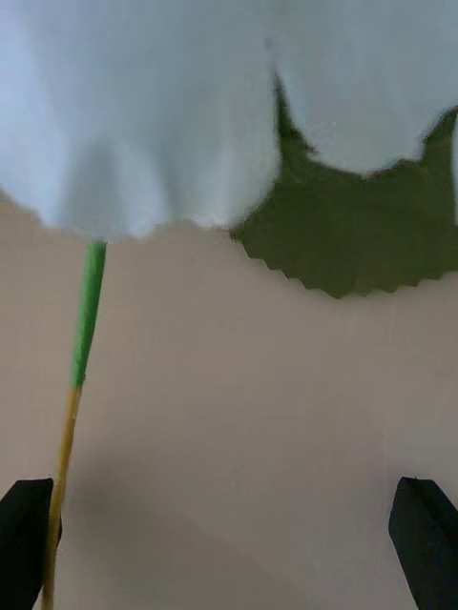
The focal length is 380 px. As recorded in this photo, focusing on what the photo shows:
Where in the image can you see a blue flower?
(143,114)

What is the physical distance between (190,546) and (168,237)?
92mm

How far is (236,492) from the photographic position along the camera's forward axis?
0.11 metres

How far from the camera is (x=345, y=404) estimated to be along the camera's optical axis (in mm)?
108

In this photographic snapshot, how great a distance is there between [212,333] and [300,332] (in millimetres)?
26

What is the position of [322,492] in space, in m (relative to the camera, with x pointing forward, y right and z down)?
(0.107, 0.027, 0.054)

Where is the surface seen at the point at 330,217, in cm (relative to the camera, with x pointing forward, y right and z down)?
(10.8, 3.0, -2.5)

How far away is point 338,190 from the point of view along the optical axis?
4.19 inches

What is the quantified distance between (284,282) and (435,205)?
4.7cm

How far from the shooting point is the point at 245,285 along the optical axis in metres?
0.11

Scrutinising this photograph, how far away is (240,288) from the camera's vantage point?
11.1 cm

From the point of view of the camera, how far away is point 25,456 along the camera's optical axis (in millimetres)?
113

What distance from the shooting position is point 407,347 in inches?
4.23

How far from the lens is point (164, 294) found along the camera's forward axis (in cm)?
11.2
